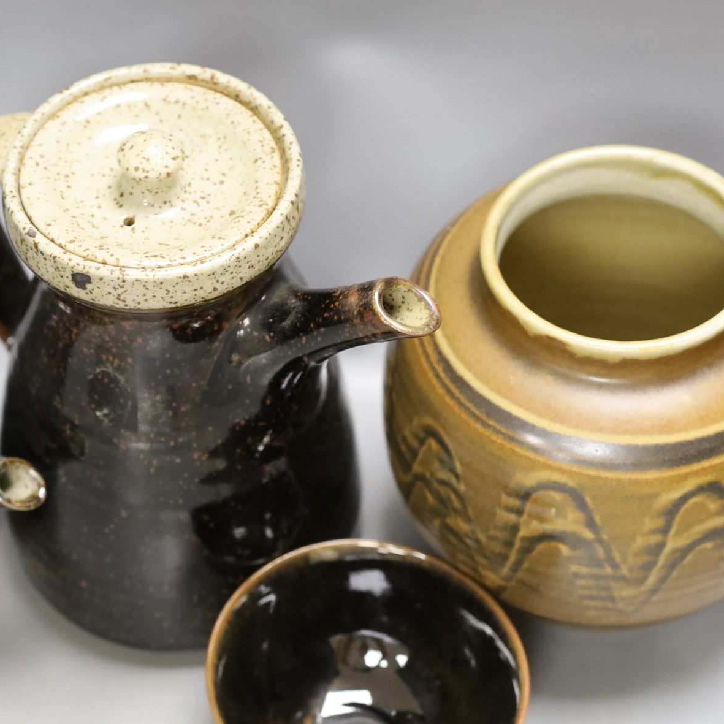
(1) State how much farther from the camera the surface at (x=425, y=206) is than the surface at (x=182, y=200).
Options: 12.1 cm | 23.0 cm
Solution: 23.0 cm
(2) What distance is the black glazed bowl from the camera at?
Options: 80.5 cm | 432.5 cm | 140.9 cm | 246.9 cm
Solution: 80.5 cm
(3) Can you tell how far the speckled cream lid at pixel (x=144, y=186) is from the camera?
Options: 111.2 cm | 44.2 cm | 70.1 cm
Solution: 70.1 cm
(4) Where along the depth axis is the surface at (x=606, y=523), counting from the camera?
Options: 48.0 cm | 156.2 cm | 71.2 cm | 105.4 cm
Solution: 71.2 cm
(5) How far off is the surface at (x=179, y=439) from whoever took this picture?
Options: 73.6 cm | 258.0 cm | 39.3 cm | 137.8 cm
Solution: 73.6 cm
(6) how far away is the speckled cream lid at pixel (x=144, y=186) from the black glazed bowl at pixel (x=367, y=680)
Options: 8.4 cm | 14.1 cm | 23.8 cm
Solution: 23.8 cm
